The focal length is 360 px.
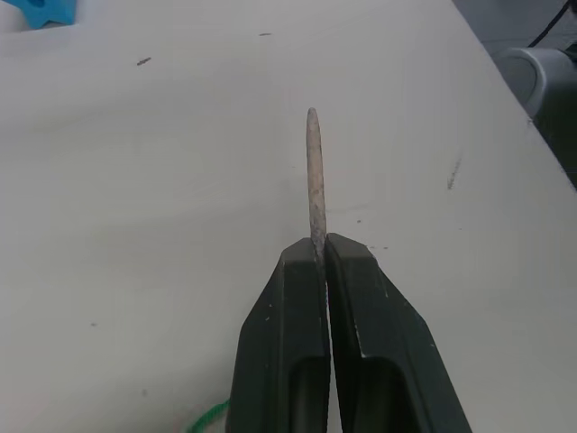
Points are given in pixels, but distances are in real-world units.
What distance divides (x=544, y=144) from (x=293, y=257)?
0.420 feet

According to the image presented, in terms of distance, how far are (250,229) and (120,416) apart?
0.07 metres

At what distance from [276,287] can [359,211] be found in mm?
66

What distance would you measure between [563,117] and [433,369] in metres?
0.33

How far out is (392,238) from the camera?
0.416 feet

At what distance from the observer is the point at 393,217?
0.13m

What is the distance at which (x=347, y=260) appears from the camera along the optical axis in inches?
3.06

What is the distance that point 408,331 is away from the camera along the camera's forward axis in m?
0.06

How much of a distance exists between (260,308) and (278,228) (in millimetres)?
58

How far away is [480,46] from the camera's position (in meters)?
0.17

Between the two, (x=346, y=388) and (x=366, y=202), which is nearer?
(x=346, y=388)

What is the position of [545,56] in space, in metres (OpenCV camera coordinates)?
(0.220, -0.136, 0.303)

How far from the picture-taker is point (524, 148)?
0.472 ft

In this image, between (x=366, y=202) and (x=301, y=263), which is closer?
(x=301, y=263)

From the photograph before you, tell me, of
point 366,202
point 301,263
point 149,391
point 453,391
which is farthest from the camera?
point 366,202

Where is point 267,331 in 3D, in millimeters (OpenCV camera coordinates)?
(-4, 21, 65)

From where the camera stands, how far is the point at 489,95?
0.515 feet

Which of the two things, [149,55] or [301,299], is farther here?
[149,55]

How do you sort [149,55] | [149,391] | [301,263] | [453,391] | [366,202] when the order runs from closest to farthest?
[453,391], [301,263], [149,391], [366,202], [149,55]

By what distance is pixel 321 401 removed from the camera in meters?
0.06

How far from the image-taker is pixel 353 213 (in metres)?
0.13

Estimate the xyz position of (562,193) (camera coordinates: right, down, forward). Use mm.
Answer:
(104, -8, 134)
